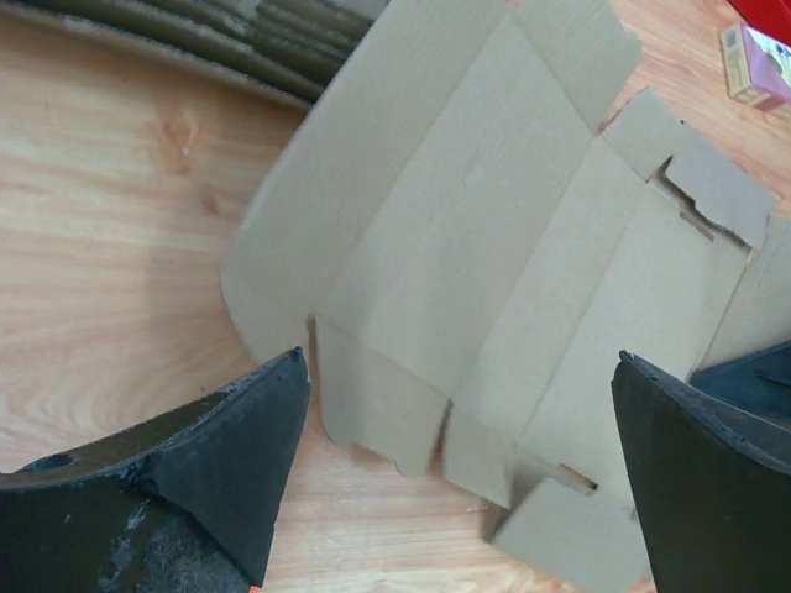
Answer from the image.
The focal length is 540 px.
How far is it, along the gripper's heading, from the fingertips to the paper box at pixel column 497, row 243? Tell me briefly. Approx. 11.5 centimetres.
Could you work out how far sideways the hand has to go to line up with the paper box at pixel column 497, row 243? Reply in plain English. Roughly 1.7 centimetres to the right for the paper box at pixel column 497, row 243.
